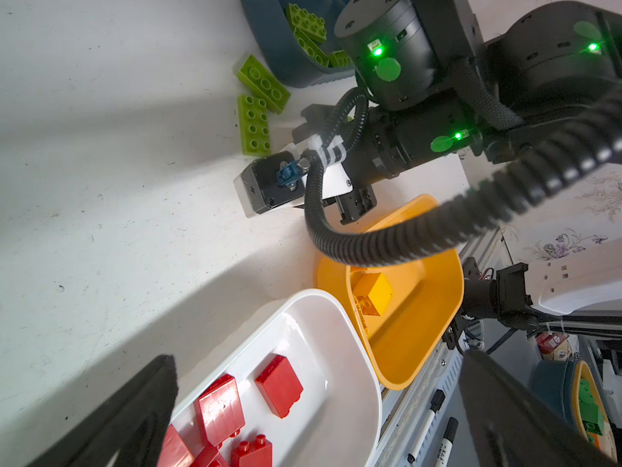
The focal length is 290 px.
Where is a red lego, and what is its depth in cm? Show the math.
Position in the image: (279, 384)
Endpoints: (268, 366), (291, 406)
Size in pixels = √((291 - 268)² + (406 - 366)²) = 46 px
True size ≈ 4.3 cm
Distance from the camera = focal length × true size / size in pixels = 290 × 4.3 / 46 = 27.1 cm
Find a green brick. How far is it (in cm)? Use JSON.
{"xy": [255, 77], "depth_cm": 34.1}
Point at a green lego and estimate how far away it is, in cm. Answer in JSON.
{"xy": [302, 20], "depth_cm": 41.0}
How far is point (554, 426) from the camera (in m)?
0.06
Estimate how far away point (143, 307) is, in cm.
23.4
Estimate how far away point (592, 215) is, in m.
0.66
